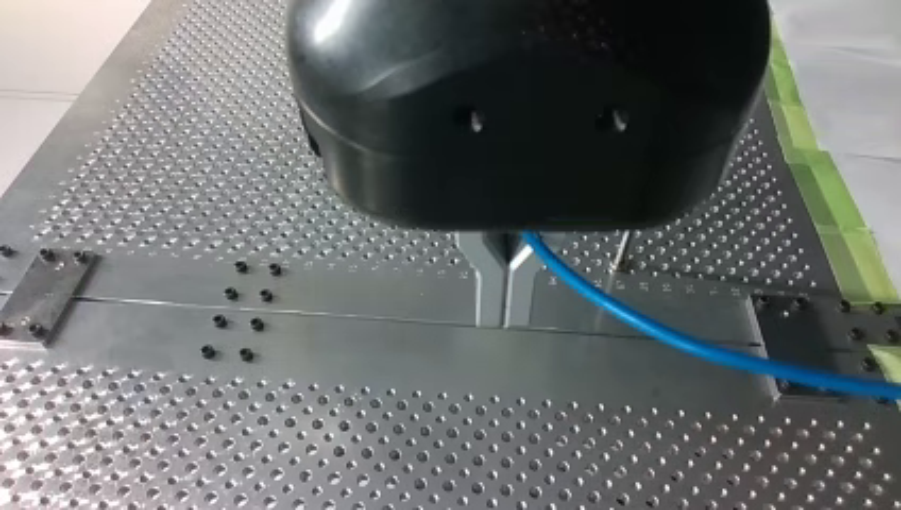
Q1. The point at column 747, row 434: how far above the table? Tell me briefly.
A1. It's 0.0 cm up.

